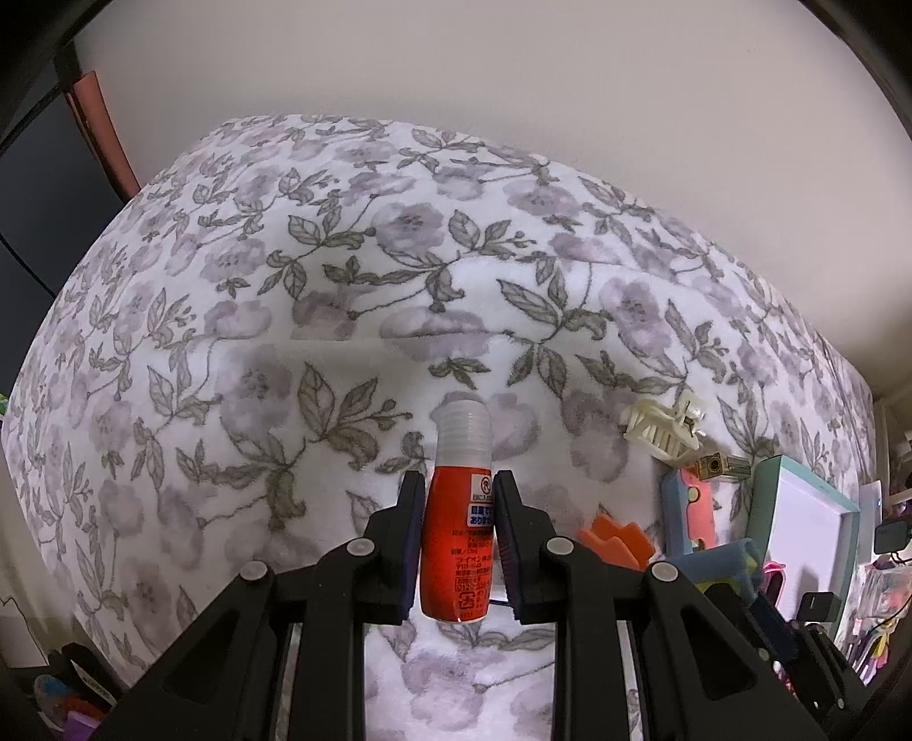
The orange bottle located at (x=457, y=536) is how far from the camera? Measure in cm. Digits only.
10.1
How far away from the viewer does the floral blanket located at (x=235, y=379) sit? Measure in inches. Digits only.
8.6
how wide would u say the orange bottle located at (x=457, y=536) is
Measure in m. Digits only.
0.021
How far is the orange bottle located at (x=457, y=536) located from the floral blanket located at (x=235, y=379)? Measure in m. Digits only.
0.205
